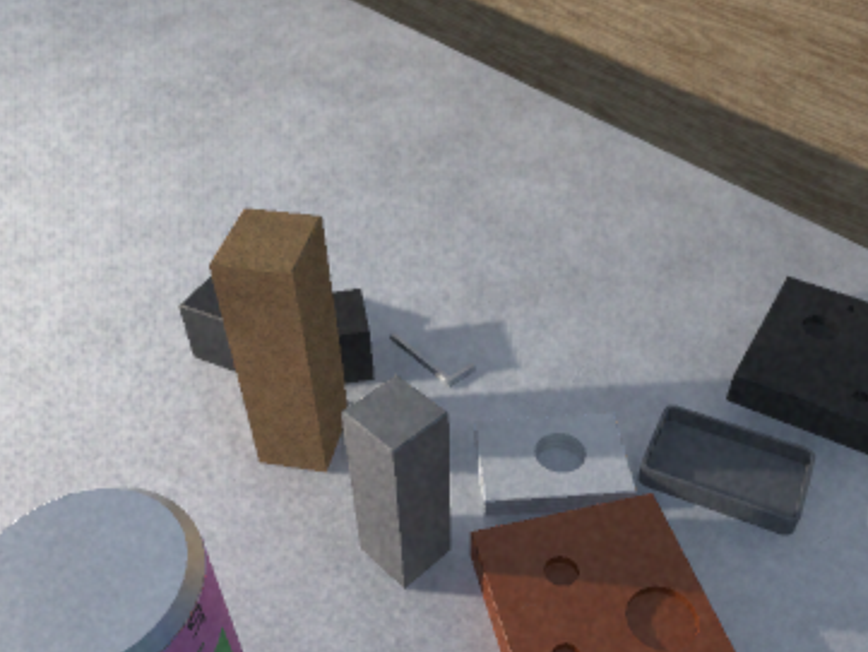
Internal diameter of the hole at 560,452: 24 mm
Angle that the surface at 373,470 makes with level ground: 90°
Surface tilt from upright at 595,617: 90°
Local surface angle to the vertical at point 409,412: 90°
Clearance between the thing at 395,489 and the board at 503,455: 24 mm
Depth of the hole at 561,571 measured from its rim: 5 mm
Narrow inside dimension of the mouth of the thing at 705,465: 42 mm
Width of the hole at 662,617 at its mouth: 28 mm
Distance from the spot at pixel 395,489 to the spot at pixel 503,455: 96 mm
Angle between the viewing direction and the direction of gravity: 48°
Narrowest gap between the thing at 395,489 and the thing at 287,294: 43 mm
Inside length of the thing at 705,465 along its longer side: 67 mm
